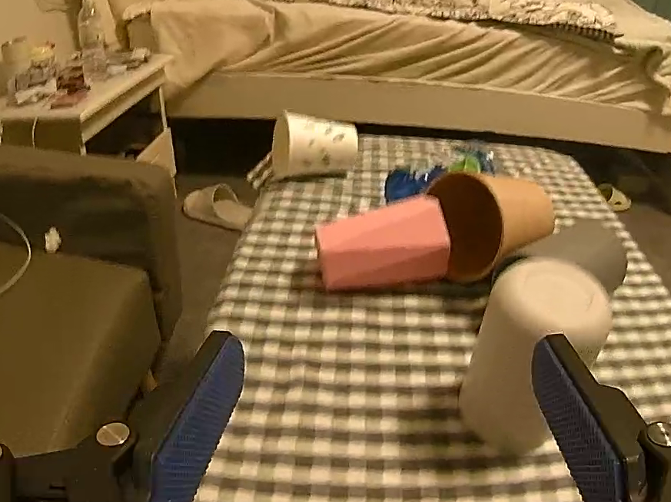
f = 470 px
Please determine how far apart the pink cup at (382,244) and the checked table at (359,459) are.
Roughly 15.7cm in a straight line.
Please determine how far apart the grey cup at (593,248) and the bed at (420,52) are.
Roughly 108.0cm in a straight line.
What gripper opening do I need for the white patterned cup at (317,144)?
roughly 6.0cm
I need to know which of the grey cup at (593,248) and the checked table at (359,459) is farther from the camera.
The grey cup, I'd say.
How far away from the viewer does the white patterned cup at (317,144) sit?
Roughly 48.6cm.
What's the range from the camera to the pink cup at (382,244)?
34.9cm.
